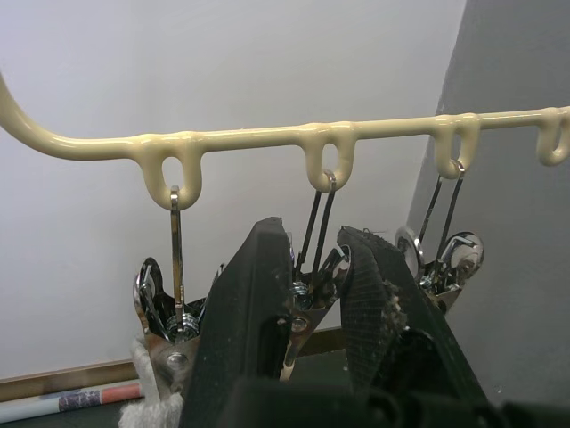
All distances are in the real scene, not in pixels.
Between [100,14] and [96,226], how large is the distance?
0.332 m

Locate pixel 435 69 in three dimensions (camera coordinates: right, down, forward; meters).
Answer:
(0.277, -0.263, 0.648)

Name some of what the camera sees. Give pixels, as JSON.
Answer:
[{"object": "metal clip", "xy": [313, 283]}]

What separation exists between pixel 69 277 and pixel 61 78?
358mm

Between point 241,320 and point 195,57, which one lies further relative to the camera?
point 195,57

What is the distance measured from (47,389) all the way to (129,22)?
0.744 meters

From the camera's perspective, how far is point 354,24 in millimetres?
568

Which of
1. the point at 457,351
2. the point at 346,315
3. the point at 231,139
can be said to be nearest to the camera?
the point at 457,351

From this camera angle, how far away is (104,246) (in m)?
0.627

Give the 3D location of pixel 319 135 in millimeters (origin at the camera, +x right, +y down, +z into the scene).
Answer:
(12, -28, 128)

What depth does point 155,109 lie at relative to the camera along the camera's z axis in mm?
526

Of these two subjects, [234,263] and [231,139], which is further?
[231,139]

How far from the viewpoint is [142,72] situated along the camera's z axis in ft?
1.631

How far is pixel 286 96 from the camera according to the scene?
0.584m

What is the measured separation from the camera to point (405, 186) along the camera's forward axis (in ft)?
2.491

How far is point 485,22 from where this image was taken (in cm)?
61.2

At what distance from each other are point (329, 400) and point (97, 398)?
873 mm

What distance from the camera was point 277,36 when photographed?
0.532 metres
